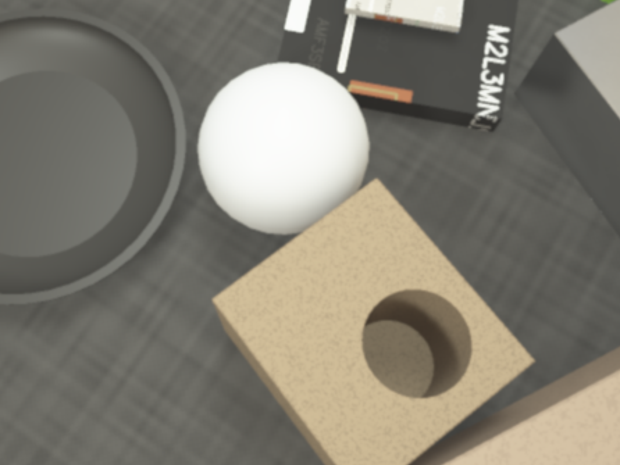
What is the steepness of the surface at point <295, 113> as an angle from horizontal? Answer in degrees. 8
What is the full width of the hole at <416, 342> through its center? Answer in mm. 35
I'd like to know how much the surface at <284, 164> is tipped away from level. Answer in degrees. 34
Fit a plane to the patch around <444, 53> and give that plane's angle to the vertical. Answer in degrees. 90
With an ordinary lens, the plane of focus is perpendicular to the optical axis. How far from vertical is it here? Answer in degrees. 73
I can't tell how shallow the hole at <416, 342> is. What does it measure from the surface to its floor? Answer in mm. 61
